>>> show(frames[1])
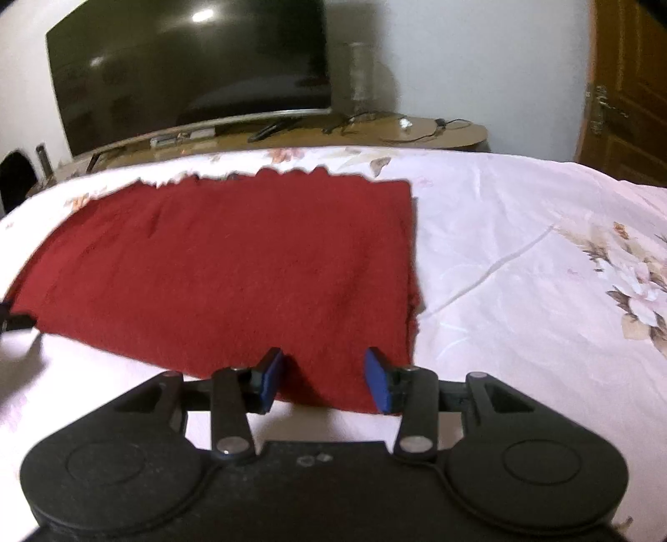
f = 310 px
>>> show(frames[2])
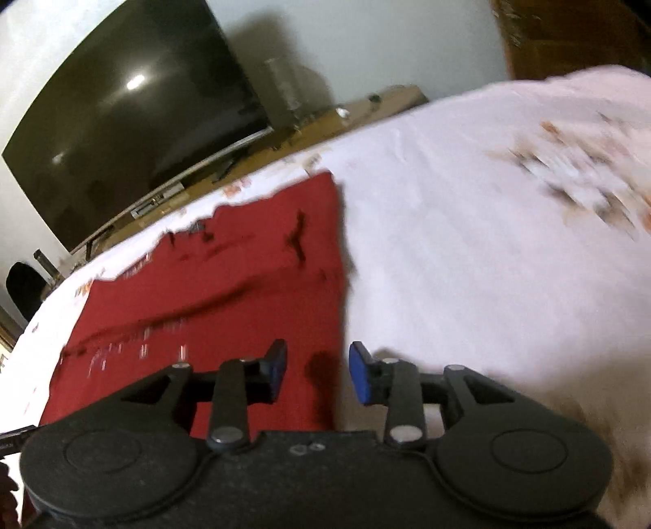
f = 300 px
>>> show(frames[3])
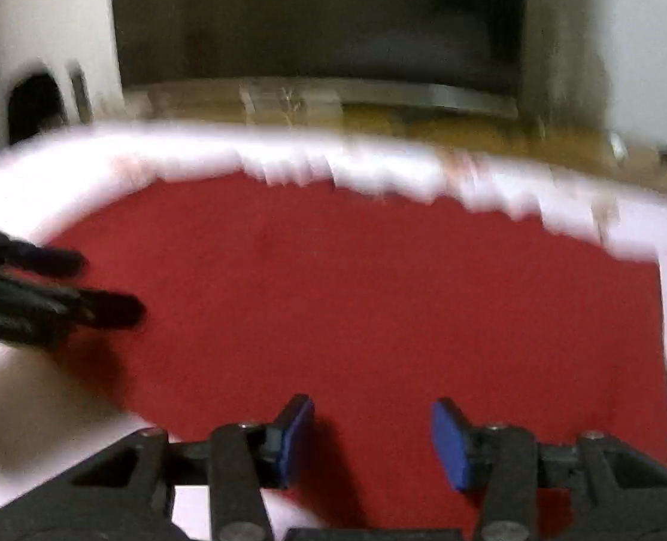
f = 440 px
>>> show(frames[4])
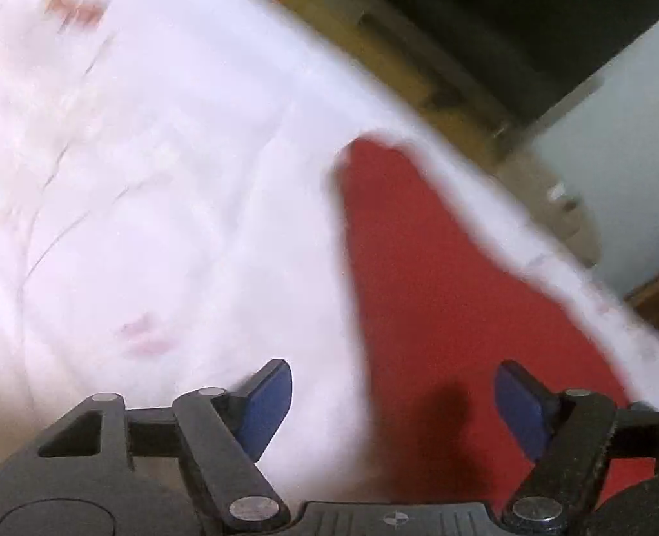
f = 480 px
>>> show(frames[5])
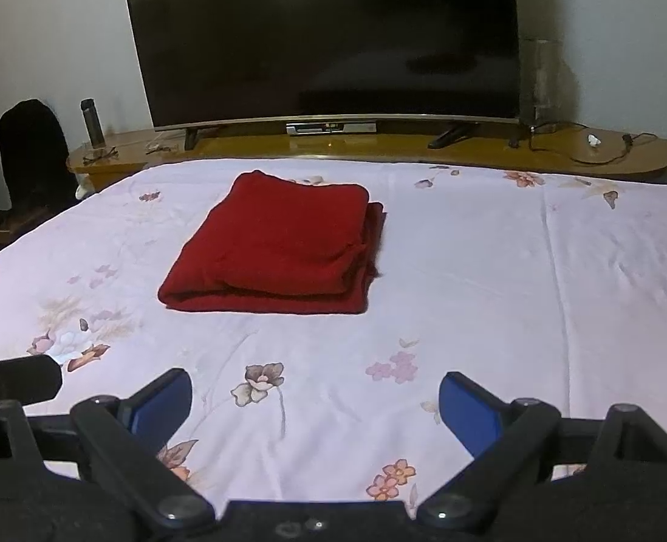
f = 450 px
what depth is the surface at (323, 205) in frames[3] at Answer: I'd say 34.3 cm.
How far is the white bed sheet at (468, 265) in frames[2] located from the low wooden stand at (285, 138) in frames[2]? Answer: Straight line: 83.4 cm.
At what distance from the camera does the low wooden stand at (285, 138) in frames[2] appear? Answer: It's roughly 87.8 cm from the lens.
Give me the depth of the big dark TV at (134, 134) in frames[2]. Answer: Depth: 79.0 cm.
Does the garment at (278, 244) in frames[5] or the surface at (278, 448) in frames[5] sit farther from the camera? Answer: Looks like the garment at (278, 244) in frames[5].
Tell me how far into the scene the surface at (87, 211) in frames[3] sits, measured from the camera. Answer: I'd estimate 37.3 cm.
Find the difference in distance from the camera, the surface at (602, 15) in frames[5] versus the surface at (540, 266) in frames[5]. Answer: Approximately 51.2 cm.
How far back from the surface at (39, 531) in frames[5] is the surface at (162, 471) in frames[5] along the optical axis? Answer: 2.0 cm more distance.
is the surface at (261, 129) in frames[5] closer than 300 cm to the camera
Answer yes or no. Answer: Yes.
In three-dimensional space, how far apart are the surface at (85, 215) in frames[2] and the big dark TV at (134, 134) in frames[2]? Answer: About 45.8 cm apart.
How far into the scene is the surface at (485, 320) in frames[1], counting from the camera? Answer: 18.0 cm or so.
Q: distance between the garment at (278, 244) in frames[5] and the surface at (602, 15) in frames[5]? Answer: It comes to 117.2 cm.
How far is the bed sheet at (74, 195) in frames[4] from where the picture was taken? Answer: The depth is 15.9 cm.
